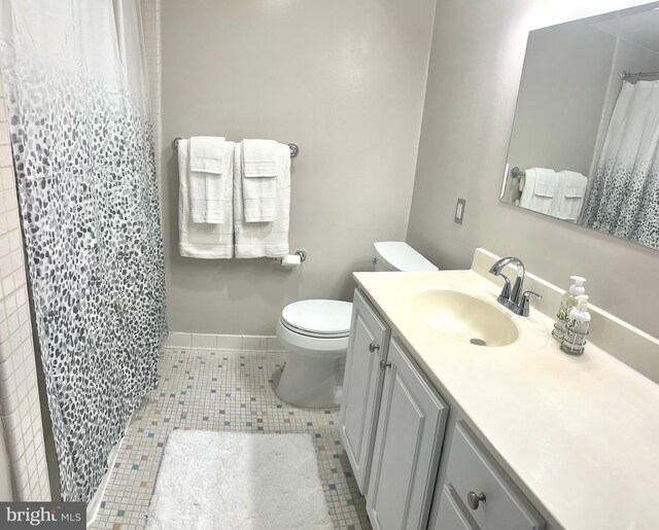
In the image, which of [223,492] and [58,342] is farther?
[223,492]

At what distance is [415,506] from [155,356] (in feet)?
4.88

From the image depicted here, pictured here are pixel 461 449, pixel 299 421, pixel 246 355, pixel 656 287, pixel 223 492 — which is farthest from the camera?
pixel 246 355

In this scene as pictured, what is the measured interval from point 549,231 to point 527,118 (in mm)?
430

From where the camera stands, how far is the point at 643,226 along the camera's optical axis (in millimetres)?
1136

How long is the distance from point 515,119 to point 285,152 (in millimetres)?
1140

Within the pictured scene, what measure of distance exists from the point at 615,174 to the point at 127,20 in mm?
1881

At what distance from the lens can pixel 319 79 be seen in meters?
2.29

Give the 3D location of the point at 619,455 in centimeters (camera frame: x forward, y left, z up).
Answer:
(82, -55, -36)

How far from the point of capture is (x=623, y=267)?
46.9 inches

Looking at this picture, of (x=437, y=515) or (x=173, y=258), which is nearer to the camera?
(x=437, y=515)

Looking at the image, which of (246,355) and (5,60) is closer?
(5,60)

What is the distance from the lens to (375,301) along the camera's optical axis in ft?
4.77

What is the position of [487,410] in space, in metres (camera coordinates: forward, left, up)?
(0.91, -0.33, -0.30)

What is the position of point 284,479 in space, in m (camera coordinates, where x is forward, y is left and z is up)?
(1.78, 0.18, -0.87)

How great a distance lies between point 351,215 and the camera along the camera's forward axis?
2.54 meters

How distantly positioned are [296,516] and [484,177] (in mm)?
1519

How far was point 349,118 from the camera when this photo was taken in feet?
7.78

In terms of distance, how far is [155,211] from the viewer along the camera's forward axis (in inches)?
83.1

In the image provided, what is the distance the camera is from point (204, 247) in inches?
93.0

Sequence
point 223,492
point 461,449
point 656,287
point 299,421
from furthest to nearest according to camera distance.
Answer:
point 299,421 > point 223,492 > point 656,287 > point 461,449

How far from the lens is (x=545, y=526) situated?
71cm

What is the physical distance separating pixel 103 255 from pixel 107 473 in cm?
89
